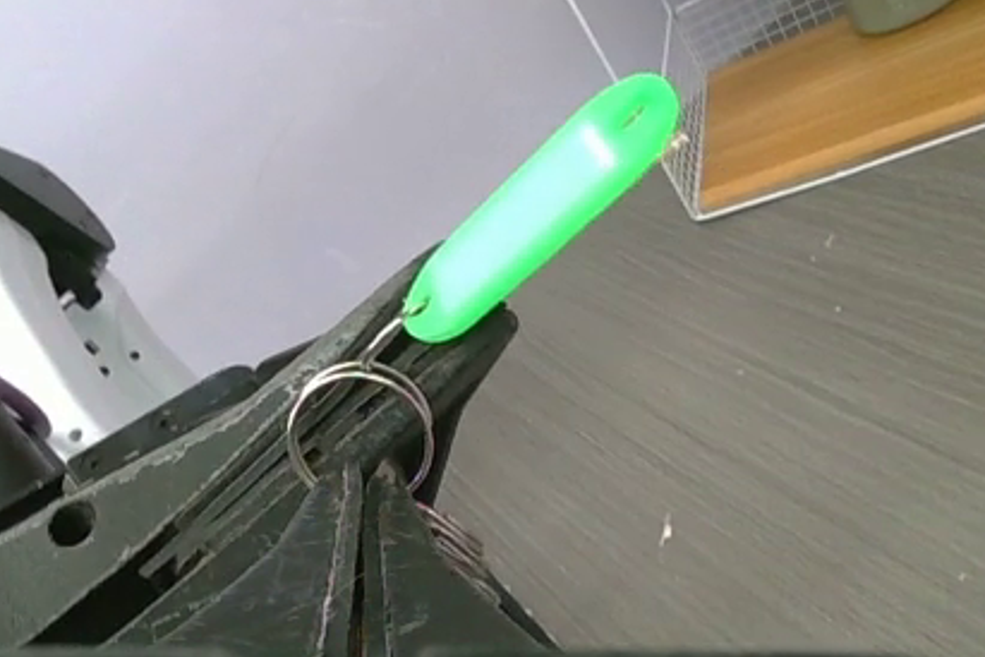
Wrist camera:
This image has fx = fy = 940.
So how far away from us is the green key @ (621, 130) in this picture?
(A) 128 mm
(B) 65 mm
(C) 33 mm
(A) 128 mm
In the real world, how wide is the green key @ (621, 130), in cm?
1.2 cm.
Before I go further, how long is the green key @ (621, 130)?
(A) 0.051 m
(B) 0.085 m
(A) 0.051 m
